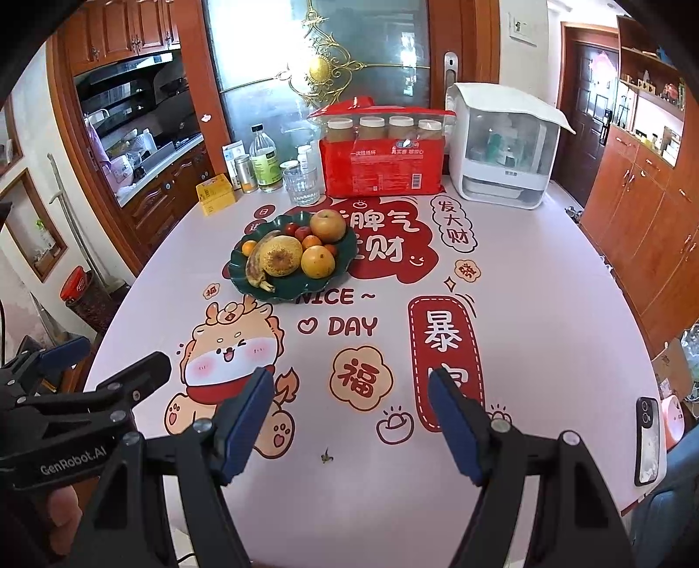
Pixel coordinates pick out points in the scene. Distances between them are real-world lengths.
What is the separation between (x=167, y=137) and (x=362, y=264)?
1988 millimetres

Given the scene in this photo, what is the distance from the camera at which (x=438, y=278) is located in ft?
1.42

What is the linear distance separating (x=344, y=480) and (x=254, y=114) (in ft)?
2.91

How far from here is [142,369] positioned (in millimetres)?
102

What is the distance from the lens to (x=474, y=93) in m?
0.39

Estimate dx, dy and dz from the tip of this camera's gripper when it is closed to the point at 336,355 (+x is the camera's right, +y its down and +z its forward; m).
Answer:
(-0.021, 0.037, 0.229)

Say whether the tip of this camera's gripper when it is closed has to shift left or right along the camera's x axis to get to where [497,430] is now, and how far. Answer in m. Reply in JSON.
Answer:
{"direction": "right", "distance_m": 0.049}

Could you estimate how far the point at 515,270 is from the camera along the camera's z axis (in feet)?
1.42

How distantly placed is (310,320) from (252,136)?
64.6 centimetres

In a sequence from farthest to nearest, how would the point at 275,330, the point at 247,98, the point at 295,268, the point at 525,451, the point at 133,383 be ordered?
the point at 247,98 → the point at 295,268 → the point at 275,330 → the point at 133,383 → the point at 525,451

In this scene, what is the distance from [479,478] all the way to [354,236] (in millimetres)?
452

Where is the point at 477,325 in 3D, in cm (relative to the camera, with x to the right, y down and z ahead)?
(19.0, 3.7, 36.8)

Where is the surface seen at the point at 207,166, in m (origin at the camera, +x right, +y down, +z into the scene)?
(-1.115, -1.047, 1.678)

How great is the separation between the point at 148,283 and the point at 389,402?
1.905 ft

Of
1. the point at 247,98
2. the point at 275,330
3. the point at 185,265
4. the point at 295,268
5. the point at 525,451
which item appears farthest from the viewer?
the point at 247,98

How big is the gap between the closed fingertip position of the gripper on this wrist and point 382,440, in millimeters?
200

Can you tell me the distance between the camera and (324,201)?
0.62 metres

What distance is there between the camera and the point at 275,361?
35.6cm

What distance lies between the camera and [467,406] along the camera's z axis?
0.09 metres

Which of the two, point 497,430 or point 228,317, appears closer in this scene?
point 497,430

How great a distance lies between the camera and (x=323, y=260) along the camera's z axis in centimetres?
41.3

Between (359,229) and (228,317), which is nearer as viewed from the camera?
(228,317)

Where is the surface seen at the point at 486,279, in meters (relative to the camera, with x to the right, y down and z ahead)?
(0.239, -0.037, 0.424)

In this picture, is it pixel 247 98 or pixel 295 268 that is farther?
pixel 247 98

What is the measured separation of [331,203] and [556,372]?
22.89 inches

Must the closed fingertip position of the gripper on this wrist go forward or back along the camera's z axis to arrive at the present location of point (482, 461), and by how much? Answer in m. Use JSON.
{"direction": "back", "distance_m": 0.064}

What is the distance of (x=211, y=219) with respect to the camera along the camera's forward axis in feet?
2.08
